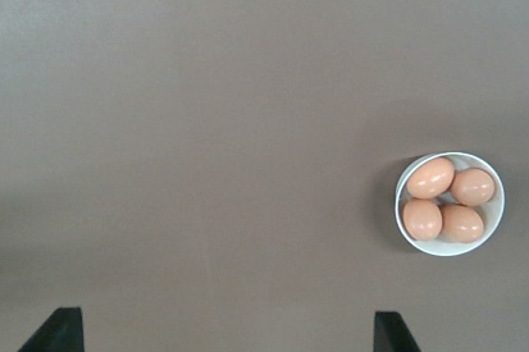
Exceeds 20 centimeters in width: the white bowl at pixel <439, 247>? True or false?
false
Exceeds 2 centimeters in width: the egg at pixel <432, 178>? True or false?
true
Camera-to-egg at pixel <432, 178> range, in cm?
approx. 52.9 centimeters
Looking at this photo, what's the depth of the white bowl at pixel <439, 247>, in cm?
approx. 54.2 centimeters
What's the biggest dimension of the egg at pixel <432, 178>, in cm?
approx. 5.6 centimeters
